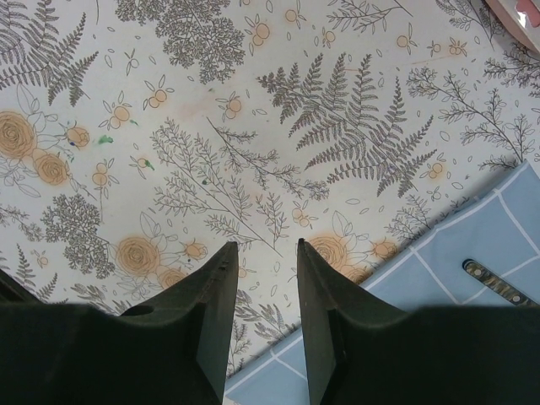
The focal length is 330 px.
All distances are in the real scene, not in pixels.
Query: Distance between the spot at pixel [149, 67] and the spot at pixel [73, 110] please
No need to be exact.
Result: 7 cm
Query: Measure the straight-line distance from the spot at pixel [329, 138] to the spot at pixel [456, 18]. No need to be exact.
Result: 13 cm
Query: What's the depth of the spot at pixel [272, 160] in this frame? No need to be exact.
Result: 28 cm
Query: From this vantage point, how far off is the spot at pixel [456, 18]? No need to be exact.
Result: 25 cm
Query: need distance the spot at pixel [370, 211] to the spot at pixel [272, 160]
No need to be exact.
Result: 10 cm
